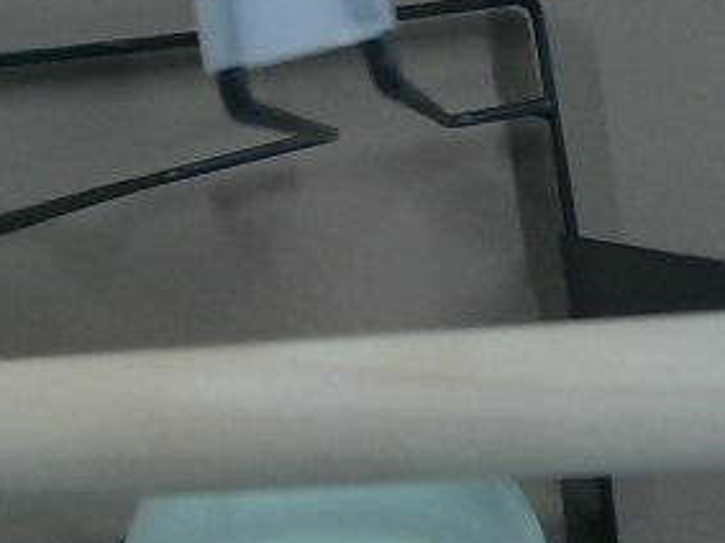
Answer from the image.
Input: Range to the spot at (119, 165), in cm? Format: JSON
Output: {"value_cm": 28}
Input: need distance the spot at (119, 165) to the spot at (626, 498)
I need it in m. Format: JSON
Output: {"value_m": 0.14}
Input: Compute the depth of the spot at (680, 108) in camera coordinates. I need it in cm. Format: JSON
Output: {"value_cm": 28}
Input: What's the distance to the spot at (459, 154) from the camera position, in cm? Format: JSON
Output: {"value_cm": 28}
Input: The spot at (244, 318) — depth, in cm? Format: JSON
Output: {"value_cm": 28}
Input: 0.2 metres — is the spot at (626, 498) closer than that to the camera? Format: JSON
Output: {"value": false}
